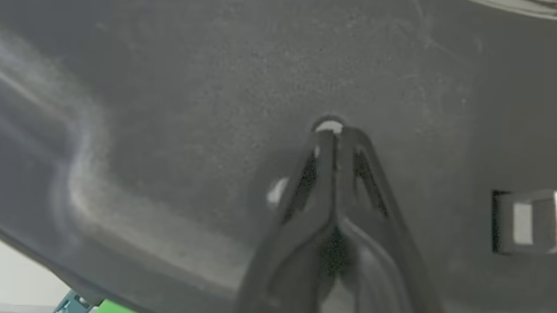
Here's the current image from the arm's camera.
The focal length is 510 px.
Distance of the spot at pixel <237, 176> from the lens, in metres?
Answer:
roughly 0.100 m
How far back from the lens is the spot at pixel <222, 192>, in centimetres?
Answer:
roughly 10.1 cm
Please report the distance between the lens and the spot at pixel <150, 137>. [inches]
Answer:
roughly 4.0 in
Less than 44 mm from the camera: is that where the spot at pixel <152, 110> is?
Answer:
no
